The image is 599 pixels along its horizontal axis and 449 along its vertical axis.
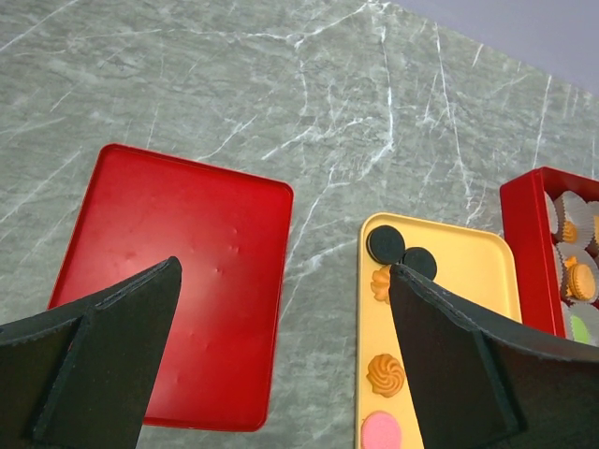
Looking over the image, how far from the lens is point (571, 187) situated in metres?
0.512

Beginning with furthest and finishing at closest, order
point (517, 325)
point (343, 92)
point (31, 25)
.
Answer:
1. point (343, 92)
2. point (31, 25)
3. point (517, 325)

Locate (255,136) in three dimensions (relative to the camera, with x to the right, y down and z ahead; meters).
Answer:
(-0.050, -0.105, 0.423)

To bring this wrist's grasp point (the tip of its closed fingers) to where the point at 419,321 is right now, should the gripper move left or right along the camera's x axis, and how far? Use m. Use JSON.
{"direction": "right", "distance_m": 0.043}

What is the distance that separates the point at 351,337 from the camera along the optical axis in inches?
15.27

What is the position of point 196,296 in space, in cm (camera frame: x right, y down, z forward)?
(-9.8, 6.6, 35.1)

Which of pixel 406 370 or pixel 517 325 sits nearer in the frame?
pixel 517 325

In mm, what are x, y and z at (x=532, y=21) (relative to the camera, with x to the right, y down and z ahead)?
(367, -323, 568)

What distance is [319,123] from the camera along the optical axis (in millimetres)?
456

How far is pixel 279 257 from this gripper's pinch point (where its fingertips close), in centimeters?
24.0

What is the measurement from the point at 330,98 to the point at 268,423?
0.381 meters

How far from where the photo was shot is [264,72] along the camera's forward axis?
454 millimetres

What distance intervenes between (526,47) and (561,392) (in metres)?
0.731

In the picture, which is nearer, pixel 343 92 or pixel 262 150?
pixel 262 150

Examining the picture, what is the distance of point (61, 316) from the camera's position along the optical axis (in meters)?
0.087

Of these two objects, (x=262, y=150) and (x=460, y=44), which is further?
(x=460, y=44)

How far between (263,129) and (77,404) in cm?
38.1

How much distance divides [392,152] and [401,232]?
112mm

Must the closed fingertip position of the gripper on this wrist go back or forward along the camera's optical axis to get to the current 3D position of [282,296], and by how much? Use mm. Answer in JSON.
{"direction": "forward", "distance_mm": 228}

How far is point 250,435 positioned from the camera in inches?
13.03

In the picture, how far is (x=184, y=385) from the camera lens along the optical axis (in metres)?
0.326

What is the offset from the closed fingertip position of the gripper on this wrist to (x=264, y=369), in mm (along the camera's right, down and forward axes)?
(-26, 119, 201)

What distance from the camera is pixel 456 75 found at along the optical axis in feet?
1.852

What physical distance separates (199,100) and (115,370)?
14.62 inches

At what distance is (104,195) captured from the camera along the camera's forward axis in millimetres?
352

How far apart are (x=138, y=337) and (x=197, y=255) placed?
0.257 metres

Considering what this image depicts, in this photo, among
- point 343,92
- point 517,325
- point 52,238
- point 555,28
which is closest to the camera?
point 517,325
